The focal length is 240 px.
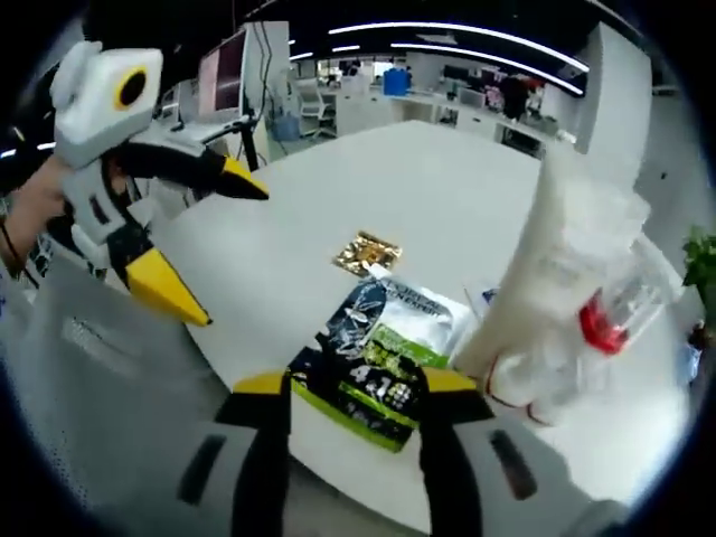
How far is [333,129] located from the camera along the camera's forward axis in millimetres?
2867

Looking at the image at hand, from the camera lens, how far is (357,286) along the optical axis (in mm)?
247

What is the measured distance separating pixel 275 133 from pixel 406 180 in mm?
3259

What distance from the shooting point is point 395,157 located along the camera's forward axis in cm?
53.2

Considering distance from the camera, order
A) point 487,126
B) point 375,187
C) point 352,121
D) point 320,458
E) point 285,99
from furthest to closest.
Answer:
point 285,99 → point 352,121 → point 487,126 → point 375,187 → point 320,458

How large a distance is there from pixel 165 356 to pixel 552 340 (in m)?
0.32

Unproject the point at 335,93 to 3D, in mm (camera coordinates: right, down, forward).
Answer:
(-265, -2190, 2355)

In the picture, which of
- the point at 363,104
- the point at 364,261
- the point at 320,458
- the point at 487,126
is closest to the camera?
the point at 320,458

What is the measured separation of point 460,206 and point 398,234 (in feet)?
0.49

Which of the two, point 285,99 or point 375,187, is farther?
point 285,99

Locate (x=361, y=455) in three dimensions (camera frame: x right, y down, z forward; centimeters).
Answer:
(0.4, 14.1, 13.4)

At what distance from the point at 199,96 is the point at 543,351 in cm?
93.7

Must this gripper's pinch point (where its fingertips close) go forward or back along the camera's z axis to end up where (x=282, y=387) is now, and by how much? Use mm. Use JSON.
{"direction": "back", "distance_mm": 41}

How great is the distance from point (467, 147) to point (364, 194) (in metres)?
0.54

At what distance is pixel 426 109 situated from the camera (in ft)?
8.76

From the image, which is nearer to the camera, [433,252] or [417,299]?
[417,299]

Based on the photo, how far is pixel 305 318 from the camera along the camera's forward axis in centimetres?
22.3

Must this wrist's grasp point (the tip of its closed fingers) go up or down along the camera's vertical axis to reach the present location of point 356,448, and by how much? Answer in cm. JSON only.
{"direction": "down", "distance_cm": 8.1}

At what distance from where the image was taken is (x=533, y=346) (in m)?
0.08

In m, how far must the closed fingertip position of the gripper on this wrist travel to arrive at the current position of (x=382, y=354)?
0.07

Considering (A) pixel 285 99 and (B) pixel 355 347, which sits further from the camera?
(A) pixel 285 99

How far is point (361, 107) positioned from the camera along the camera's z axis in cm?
231.8

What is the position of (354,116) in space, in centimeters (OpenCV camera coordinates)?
(-2.5, -183.6, 244.2)

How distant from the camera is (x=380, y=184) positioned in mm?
420

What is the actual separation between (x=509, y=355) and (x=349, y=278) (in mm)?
189

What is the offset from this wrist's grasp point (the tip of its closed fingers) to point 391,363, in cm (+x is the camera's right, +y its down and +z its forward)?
(1.8, 2.6, 6.0)

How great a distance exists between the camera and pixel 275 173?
0.47m
